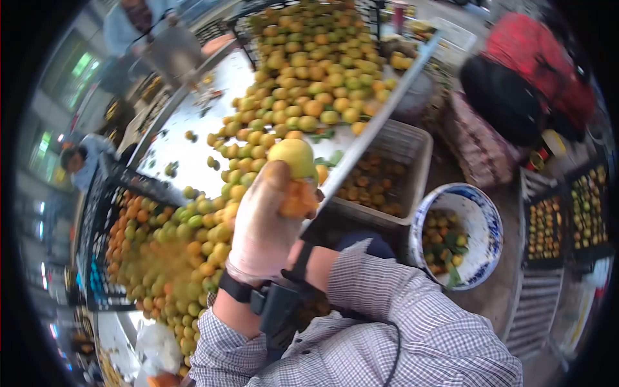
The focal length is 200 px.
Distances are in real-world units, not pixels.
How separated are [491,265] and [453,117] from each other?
0.594 m

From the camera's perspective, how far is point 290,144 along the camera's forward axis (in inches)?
7.43

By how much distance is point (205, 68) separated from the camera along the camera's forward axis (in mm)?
759

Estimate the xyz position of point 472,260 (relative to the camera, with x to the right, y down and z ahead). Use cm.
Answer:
(54.8, 21.2, 52.2)

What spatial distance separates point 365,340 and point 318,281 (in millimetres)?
130

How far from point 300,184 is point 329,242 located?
602 millimetres

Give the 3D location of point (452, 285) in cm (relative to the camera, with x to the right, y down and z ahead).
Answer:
(36.1, 22.8, 40.7)

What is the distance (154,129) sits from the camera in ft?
2.412

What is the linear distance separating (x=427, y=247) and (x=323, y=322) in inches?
19.83

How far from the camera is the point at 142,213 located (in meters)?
0.474

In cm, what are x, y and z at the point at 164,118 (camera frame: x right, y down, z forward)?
(-80.6, -42.8, 74.2)

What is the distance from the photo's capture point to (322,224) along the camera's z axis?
0.788m

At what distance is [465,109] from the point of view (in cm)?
56.8

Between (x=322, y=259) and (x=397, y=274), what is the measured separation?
127mm

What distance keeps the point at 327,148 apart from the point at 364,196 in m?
0.360

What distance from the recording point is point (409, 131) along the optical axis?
2.115 ft

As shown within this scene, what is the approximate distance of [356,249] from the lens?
1.008 ft

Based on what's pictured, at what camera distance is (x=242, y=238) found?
19.4 centimetres
